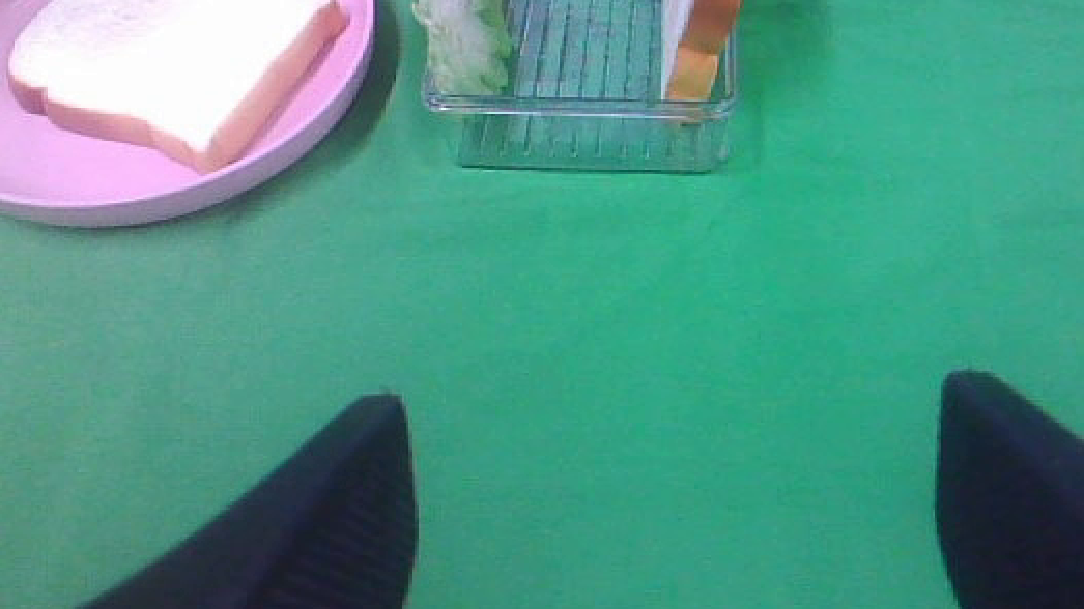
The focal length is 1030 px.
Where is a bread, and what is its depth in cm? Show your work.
Pixel: (175, 59)
Opposite edges: (41, 10), (290, 92)
Size in the image = sqrt((290 - 41)^2 + (92 - 10)^2) = 262 px
Actual size ≈ 12.6 cm
Distance from the camera = focal length * actual size / size in the image = 1030 * 12.6 / 262 = 49.5 cm
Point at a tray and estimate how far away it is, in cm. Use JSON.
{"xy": [575, 108], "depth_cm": 43.1}
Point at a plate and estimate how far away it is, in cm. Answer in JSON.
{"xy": [61, 177], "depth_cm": 45.1}
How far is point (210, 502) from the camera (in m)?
0.365
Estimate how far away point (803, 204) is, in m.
0.453
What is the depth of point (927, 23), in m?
0.530
